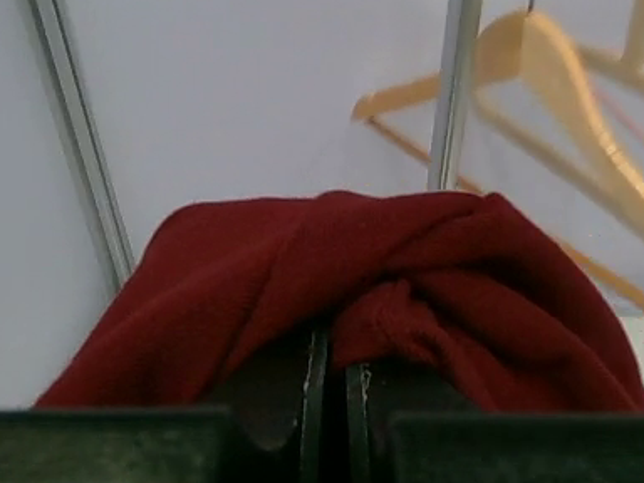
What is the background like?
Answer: It is a plain, pale wall or panel with vertical metal strips or poles.
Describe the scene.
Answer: A dark red piece of fabric is bunched up at the gripper in the foreground, with folds draping down on both sides. Behind it, light wooden hangers are visible on the right near a vertical metal pole. The background is a plain pale wall or panel.
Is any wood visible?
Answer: Yes, there are light wooden hangers on the right.
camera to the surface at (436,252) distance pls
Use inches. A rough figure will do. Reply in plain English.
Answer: Around 4 in.
